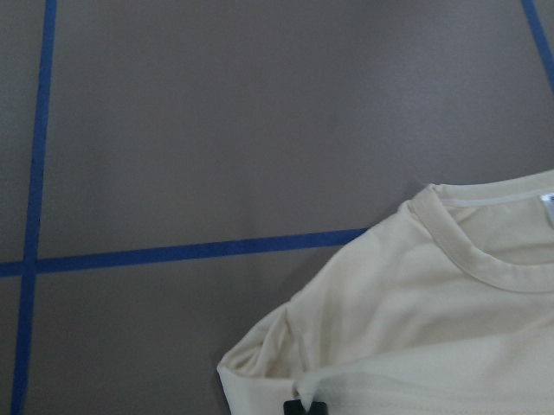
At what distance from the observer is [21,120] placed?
31.3 centimetres

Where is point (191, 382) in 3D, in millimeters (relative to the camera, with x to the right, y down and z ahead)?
(-54, 110, 256)

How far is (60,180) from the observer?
298mm

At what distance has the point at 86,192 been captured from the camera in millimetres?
294

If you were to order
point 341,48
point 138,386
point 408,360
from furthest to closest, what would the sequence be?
point 341,48 → point 138,386 → point 408,360

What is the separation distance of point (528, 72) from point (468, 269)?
16.5cm

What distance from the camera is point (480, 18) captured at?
32.4cm

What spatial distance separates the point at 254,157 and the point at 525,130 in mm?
201

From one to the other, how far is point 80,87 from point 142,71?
2.00 inches

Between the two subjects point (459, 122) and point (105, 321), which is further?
point (459, 122)

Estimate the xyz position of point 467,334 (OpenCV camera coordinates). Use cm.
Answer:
(12.1, 8.0, 25.7)

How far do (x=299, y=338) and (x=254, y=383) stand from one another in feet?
0.128

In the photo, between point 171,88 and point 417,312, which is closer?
point 417,312

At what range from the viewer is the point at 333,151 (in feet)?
0.973

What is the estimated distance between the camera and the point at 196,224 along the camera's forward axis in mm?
284

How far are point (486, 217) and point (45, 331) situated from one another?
309 millimetres

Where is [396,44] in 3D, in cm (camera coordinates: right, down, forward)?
(9.5, -13.1, 31.9)

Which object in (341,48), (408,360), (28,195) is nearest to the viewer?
(408,360)

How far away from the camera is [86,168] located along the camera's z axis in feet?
0.983

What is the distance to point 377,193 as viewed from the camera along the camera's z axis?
0.942ft

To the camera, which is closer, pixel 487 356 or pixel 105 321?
pixel 487 356

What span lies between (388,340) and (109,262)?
194mm

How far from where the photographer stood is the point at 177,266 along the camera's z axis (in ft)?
0.908
